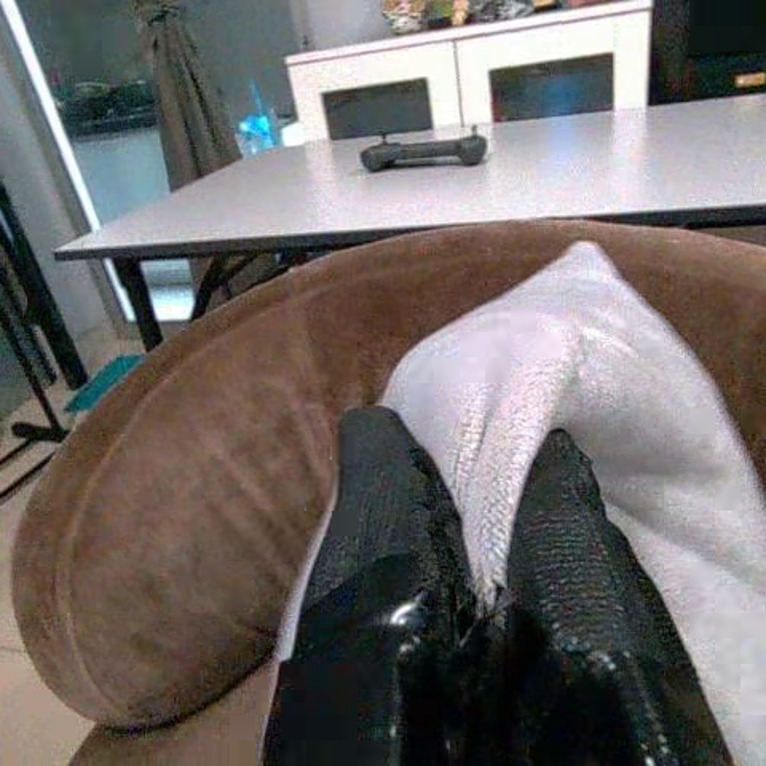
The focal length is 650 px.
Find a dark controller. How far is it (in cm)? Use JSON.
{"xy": [422, 152], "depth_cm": 103.4}
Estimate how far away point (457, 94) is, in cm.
133.9
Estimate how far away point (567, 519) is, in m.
0.061
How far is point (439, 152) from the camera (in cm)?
102.4
